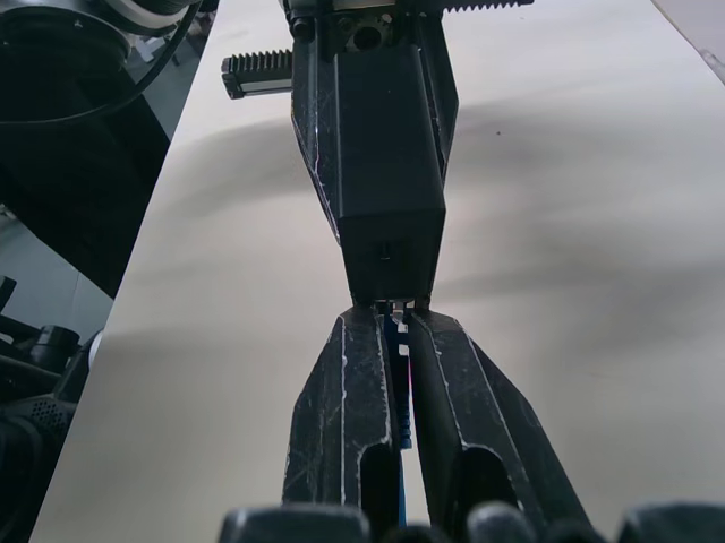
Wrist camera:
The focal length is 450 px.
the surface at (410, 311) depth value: 9.2 cm
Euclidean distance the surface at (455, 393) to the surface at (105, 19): 27.6 cm
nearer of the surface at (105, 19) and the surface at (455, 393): The surface at (455, 393)
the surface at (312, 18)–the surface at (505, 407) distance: 10.0 cm
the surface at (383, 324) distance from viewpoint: 9.1 cm
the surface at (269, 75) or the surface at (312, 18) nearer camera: The surface at (312, 18)
